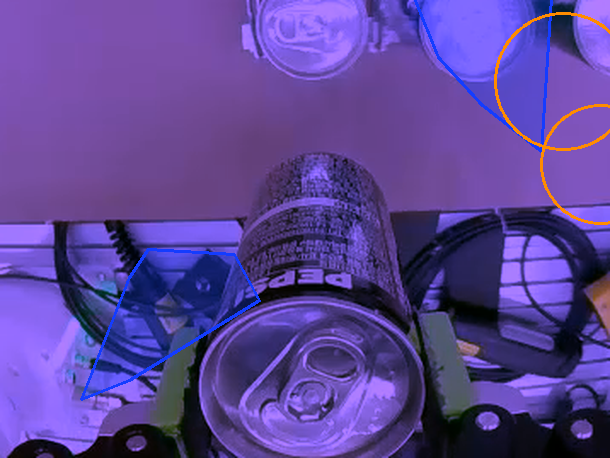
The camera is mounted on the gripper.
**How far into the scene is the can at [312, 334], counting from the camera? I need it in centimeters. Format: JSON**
{"result_cm": 13.1}

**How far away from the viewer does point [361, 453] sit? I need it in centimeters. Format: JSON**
{"result_cm": 13.0}

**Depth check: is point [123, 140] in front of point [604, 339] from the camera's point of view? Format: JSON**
{"result": true}

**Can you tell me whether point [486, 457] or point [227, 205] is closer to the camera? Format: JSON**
{"result": "point [486, 457]"}

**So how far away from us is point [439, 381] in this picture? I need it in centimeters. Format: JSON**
{"result_cm": 12.2}

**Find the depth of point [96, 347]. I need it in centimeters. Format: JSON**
{"result_cm": 66.4}

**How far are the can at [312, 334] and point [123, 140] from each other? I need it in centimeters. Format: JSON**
{"result_cm": 34.5}

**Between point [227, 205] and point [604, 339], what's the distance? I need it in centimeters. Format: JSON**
{"result_cm": 48.3}

